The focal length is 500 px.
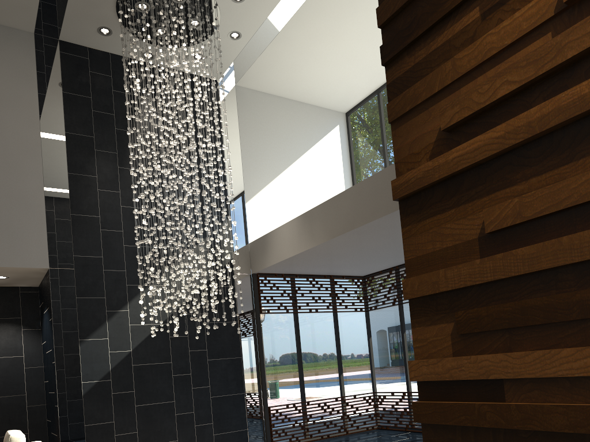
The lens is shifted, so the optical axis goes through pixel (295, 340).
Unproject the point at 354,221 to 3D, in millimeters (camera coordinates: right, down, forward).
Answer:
(689, -1383, 5798)

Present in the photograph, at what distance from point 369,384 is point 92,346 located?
4796 millimetres

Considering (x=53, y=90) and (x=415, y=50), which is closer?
(x=415, y=50)

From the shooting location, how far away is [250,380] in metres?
7.78

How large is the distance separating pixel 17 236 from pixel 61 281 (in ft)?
2.41

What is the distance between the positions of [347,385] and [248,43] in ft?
18.3

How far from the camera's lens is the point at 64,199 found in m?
6.55

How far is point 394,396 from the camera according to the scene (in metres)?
8.56

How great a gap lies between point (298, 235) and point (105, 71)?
3604 mm

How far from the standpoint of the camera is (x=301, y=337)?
8358 mm

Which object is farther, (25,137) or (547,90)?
(25,137)

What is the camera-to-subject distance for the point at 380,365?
29.3 ft

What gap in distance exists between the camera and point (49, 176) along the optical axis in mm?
6473

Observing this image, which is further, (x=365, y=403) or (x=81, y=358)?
(x=365, y=403)

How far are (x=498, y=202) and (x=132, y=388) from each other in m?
6.48

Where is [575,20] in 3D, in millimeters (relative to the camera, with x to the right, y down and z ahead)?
(459, -524, 813)

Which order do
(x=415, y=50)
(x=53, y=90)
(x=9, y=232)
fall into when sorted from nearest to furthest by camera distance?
1. (x=415, y=50)
2. (x=9, y=232)
3. (x=53, y=90)

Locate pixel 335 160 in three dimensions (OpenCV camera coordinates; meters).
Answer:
(0.75, -3.30, 9.13)

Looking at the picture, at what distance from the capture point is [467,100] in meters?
0.97

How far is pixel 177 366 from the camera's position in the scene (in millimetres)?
7168

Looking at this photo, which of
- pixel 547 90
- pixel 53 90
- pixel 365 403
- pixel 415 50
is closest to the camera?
pixel 547 90

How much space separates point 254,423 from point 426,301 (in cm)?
685

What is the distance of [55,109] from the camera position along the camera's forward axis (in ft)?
21.6
